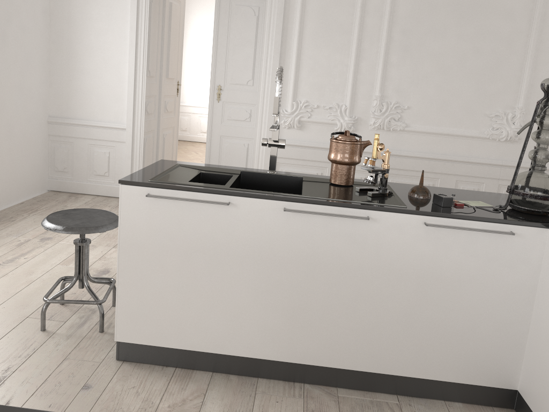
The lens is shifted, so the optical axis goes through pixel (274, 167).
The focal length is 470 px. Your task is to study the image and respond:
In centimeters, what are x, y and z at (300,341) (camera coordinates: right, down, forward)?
(12, 80, 219)

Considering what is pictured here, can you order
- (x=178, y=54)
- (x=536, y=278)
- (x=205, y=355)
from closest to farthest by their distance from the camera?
(x=536, y=278) < (x=205, y=355) < (x=178, y=54)

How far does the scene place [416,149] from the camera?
4905 millimetres

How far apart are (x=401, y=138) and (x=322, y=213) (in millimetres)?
3106

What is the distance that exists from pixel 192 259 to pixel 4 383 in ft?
3.11

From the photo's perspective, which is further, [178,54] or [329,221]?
[178,54]

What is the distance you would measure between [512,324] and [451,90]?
315cm

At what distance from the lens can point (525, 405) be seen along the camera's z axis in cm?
208

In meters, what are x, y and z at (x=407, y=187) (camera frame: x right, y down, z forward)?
(0.72, 0.10, 2.56)

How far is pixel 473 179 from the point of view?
4907 millimetres

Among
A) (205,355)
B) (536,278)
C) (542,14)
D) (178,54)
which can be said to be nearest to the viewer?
(536,278)

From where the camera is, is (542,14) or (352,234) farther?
(542,14)

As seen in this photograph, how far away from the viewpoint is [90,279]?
264cm

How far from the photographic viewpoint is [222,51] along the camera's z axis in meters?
5.44

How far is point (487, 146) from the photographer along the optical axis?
4851mm

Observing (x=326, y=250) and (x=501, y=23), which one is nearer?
(x=326, y=250)

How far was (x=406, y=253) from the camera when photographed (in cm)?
209

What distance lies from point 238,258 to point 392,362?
33.5 inches

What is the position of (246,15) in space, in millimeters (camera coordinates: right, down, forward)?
(-311, -1714, 5340)

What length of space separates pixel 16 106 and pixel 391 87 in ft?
12.1

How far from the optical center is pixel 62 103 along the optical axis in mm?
5091

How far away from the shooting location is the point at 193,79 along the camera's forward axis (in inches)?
400

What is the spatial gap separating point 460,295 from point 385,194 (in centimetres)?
56
